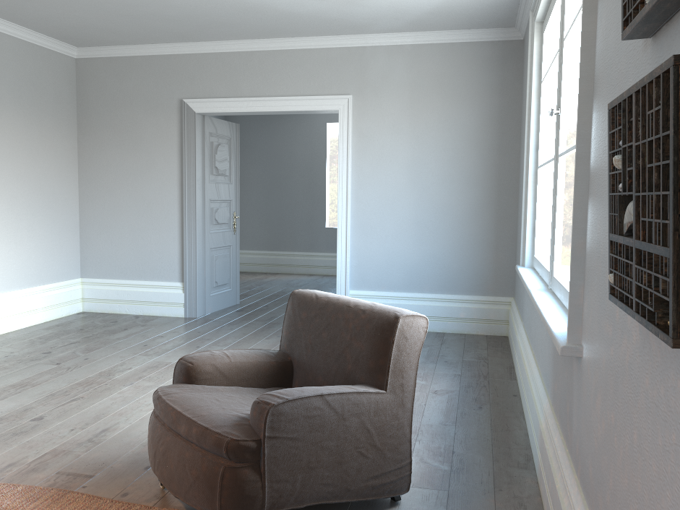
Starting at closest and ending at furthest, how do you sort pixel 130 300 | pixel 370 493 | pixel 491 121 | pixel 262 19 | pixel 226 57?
pixel 370 493 < pixel 262 19 < pixel 491 121 < pixel 226 57 < pixel 130 300

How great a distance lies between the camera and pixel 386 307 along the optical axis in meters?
2.61

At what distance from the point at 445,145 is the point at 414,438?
328 centimetres

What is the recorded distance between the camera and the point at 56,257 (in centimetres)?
640

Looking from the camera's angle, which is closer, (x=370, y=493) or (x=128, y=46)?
(x=370, y=493)

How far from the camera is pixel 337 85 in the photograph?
6058 millimetres

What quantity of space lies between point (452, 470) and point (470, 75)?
3.92 m

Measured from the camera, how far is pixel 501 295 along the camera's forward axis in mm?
5900

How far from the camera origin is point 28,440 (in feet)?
10.5

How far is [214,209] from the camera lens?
681 cm

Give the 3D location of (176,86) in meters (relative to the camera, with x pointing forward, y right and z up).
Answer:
(6.40, -1.64, 1.69)

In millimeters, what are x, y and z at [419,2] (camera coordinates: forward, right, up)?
(4923, 608, 1934)

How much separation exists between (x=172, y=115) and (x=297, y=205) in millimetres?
4136

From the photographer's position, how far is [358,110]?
604 centimetres

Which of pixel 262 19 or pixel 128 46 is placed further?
pixel 128 46

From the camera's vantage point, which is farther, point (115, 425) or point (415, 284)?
point (415, 284)

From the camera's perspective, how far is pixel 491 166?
5822 millimetres

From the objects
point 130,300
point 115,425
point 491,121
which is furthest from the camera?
point 130,300

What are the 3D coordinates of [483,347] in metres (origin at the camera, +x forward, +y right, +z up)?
(5.43, 1.21, -0.78)

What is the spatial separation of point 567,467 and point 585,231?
2.64 feet

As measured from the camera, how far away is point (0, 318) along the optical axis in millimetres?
5616

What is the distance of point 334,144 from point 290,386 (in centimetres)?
1003

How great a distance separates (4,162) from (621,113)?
570cm
